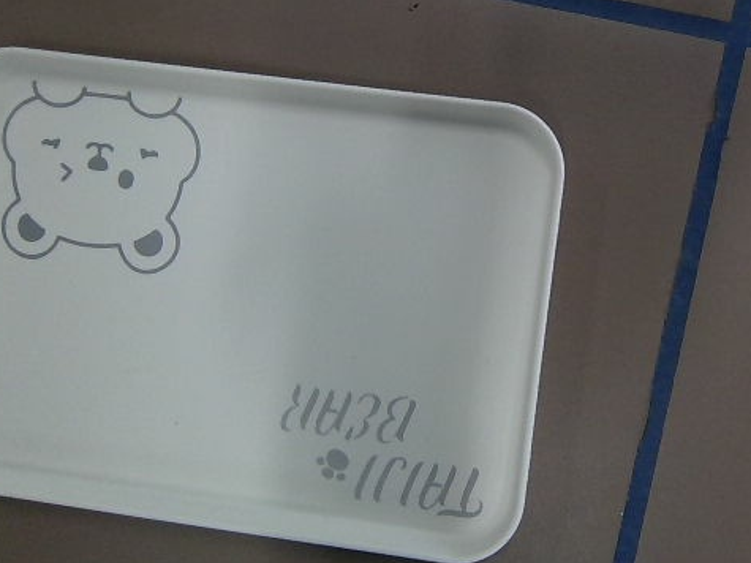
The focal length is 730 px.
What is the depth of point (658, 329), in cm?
35.8
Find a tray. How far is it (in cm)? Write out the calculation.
Pixel: (264, 291)
Endpoints: (223, 528), (275, 78)
Size in the image = √((275 - 223)² + (528 - 78)²) = 453 px
Real size ≈ 22.5 cm
Depth = focal length × real size / size in the image = 730 × 22.5 / 453 = 36.3 cm
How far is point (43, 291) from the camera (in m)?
0.37
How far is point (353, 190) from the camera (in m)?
0.36
